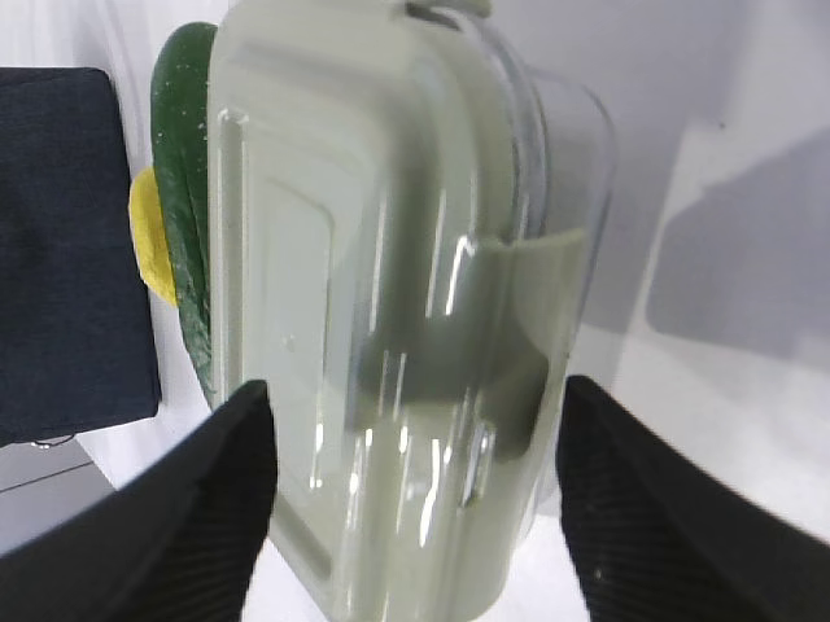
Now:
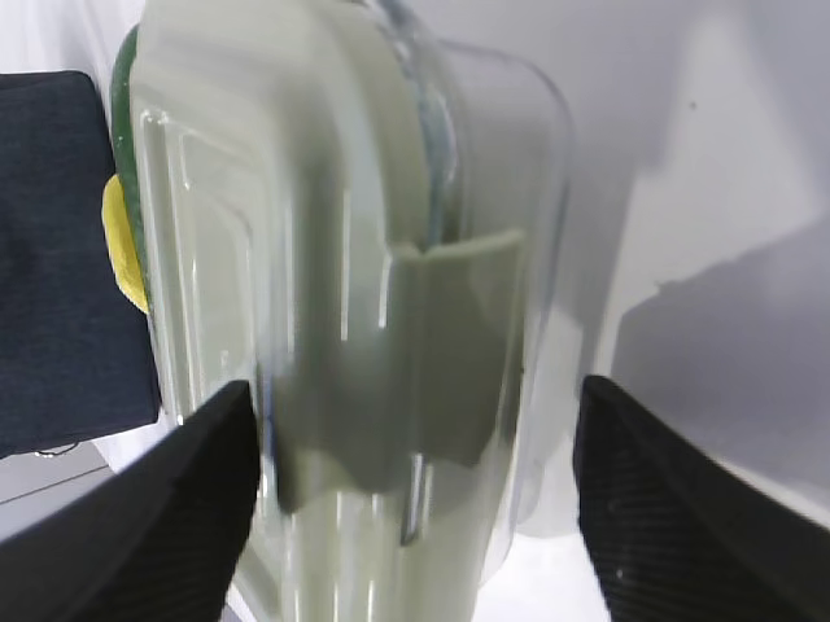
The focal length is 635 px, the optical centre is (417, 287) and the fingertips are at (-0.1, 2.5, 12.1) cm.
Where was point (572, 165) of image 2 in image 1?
[615, 176]
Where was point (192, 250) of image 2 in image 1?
[260, 240]
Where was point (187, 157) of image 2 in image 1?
[266, 150]
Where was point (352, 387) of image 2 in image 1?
[430, 356]
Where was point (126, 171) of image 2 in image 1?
[162, 166]
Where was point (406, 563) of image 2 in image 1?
[462, 521]
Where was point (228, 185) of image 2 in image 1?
[312, 182]
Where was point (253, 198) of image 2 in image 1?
[340, 194]
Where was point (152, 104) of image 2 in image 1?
[232, 104]
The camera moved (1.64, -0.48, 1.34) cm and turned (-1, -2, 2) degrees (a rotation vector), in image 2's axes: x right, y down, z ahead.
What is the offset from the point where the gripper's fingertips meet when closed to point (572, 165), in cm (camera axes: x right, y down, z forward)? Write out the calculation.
Same point in image 1: (615, 176)
Lens distortion: small
Corrected for the turn = (615, 176) rotated by (1, 2, -2) degrees = (636, 156)
Shift in x = 636 − 572 = 64 px
Pixels from centre = 636 − 417 = 219 px
Depth = (focal length × move right − pixels from centre × move ahead) ÷ shift = (635 × 1.64 − 219 × 1.34) ÷ 64 = (1041.4 − 293.46) ÷ 64 = 747.94 ÷ 64 = 11.7 cm
Right of the camera = (x − centre x) × depth ÷ focal length = (572 − 417) × 11.7 ÷ 635 = 2.9 cm
Down from the camera = (y − centre y) × depth ÷ focal length = (165 − 287) × 11.7 ÷ 635 = -2.2 cm
Offset = (right, down, depth) − fingertips = (2.9, -2.2, 11.7) − (-0.1, 2.5, 12.1) = (3.0, -4.7, -0.4) cm
Between the fingers? no
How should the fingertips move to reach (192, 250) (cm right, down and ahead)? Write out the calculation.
Same point in image 1: (260, 240)
Lens distortion: small
Corrected for the turn = (260, 240) rotated by (1, 2, -2) degrees = (281, 234)
Shift in x = 281 − 192 = 89 px
Pixels from centre = 281 − 417 = -136 px
Depth = (focal length × move right − pixels from centre × move ahead) ÷ shift = (635 × 1.64 − (-136) × 1.34) ÷ 89 = (1041.4 − (-182.24)) ÷ 89 = 1223.64 ÷ 89 = 13.7 cm
Right of the camera = (x − centre x) × depth ÷ focal length = (192 − 417) × 13.7 ÷ 635 = -4.9 cm
Down from the camera = (y − centre y) × depth ÷ focal length = (250 − 287) × 13.7 ÷ 635 = -0.8 cm
Offset = (right, down, depth) − fingertips = (-4.9, -0.8, 13.7) − (-0.1, 2.5, 12.1) = (-4.8, -3.3, 1.6) cm
Between the fingers? no
